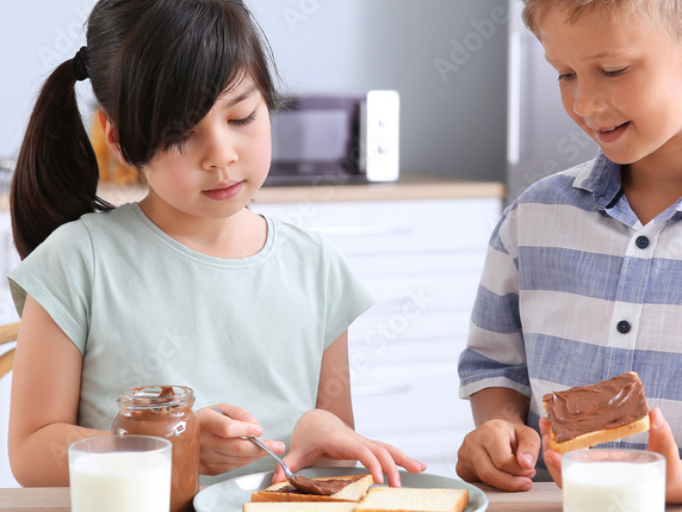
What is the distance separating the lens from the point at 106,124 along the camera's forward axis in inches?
47.9

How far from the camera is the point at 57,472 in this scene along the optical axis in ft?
3.64

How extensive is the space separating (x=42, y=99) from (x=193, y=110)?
0.24 metres

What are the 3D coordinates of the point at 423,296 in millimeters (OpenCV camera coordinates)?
(229, 112, 3053)

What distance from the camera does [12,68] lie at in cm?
327

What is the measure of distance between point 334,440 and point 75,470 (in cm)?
28

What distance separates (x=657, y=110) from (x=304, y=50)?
2.49 metres

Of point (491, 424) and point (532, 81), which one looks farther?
point (532, 81)

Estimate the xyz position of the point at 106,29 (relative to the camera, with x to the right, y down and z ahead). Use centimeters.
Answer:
(-25, -24, 119)

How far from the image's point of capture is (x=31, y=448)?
1.11 meters

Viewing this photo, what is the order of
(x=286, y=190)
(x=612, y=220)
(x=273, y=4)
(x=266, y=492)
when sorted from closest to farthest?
1. (x=266, y=492)
2. (x=612, y=220)
3. (x=286, y=190)
4. (x=273, y=4)

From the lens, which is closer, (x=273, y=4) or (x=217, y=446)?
(x=217, y=446)

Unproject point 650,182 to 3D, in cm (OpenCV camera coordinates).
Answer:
(35, -8, 122)

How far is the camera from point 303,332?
1.28 metres

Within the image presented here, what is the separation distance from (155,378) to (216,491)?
0.91ft

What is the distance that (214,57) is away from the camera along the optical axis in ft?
3.75

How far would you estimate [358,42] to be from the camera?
3.50 m

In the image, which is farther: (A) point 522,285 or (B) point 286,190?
(B) point 286,190

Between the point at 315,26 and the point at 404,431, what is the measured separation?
128cm

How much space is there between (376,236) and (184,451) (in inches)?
83.9

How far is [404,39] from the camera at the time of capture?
11.6ft

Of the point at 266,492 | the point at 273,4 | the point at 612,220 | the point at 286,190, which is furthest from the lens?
the point at 273,4

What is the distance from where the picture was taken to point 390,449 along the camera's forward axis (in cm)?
102
